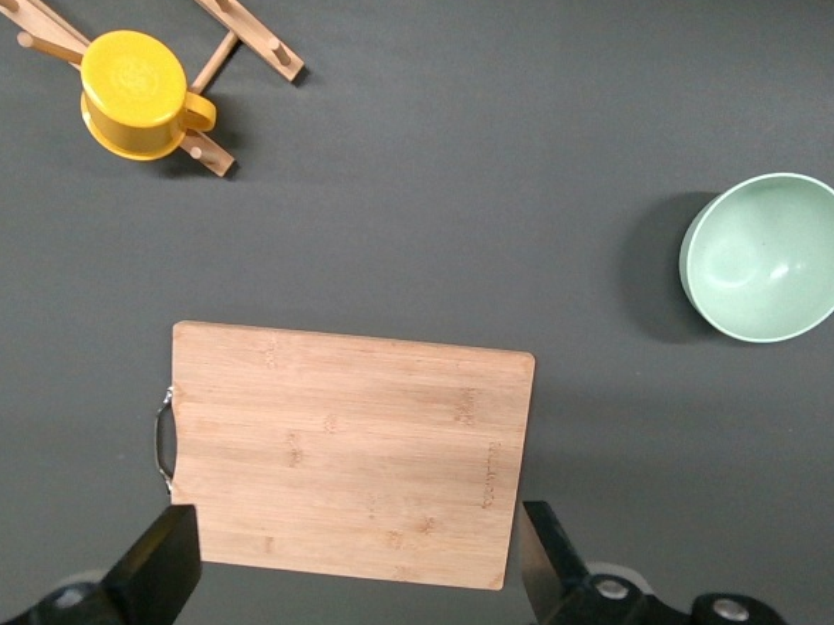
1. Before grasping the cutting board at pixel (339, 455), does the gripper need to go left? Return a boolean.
True
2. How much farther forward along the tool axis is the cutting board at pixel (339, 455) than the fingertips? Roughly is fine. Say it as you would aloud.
Thirty-five centimetres
